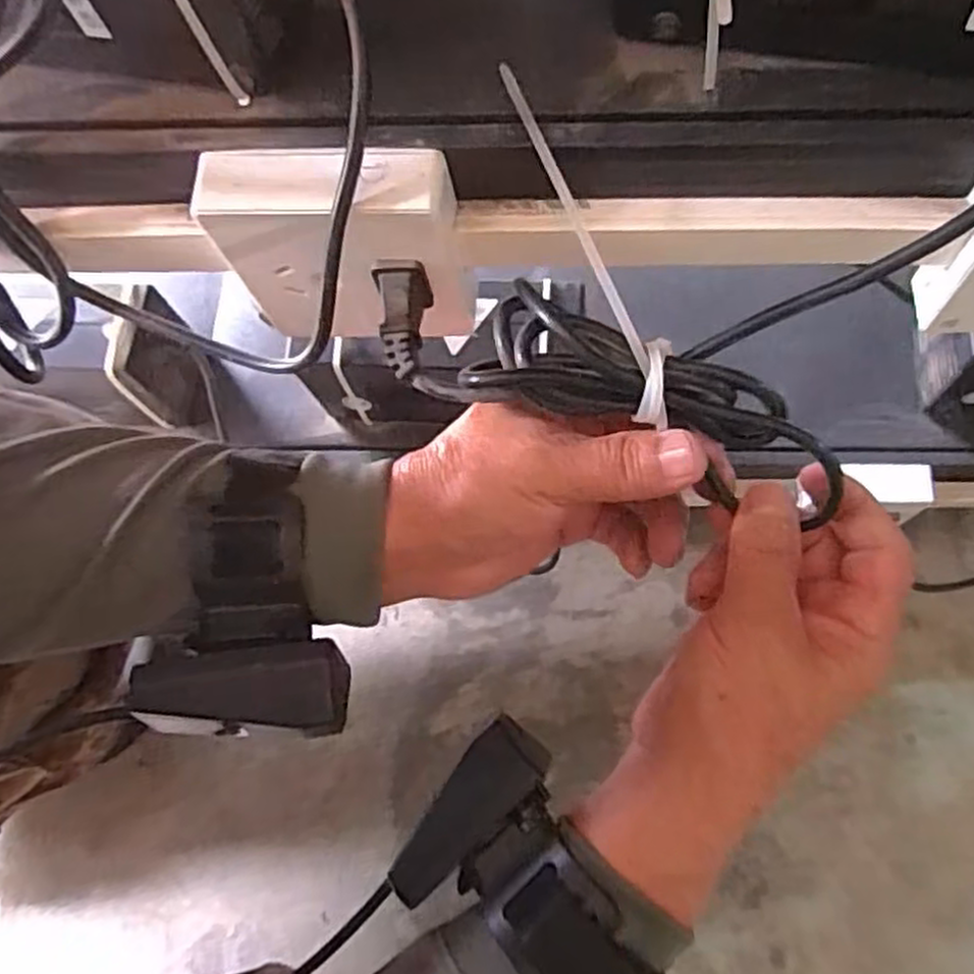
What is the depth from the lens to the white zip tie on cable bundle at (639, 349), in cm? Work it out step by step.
Edge pixels: (507, 65), (646, 424)
Physical size across the line of sight: about 13.7 cm
Apparent size = sqrt((646 - 507)^2 + (424 - 65)^2) = 385 px
Focal length: about 790 px
Depth = focal length * physical size / apparent size = 790 * 13.7 / 385 = 28.1 cm
